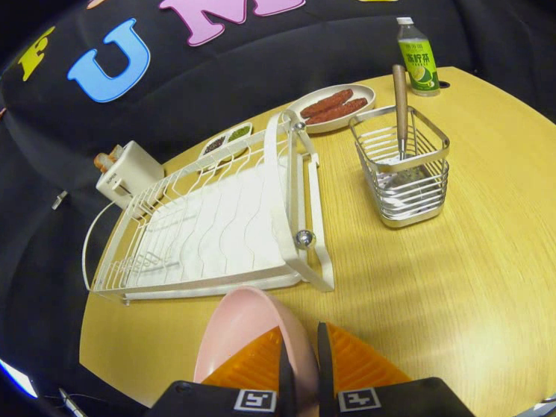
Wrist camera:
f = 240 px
- depth of pixel [166, 151] relative to the spoon at [400, 110], how much more
- Approximately 57 centimeters
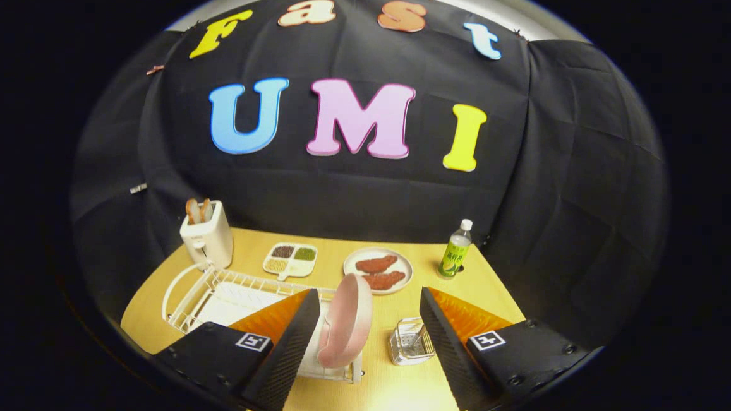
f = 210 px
- depth of pixel [524, 187] relative to the white toaster at [207, 236], how much more
- Approximately 31 centimeters
